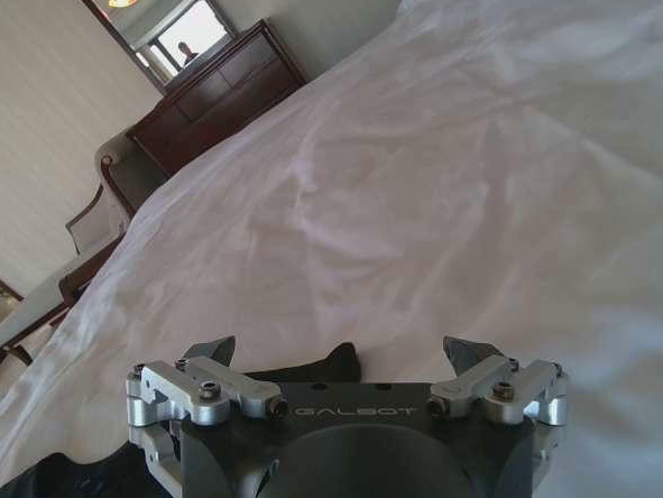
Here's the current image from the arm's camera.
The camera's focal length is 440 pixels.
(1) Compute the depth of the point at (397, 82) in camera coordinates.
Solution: About 64.9 cm.
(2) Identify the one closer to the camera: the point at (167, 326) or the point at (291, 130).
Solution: The point at (167, 326).
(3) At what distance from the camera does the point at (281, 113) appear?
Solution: About 114.6 cm.
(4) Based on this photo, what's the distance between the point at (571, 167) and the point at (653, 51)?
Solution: About 12.5 cm.
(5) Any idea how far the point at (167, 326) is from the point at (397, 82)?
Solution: About 46.6 cm.
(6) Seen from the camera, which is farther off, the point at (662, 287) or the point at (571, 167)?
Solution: The point at (571, 167).
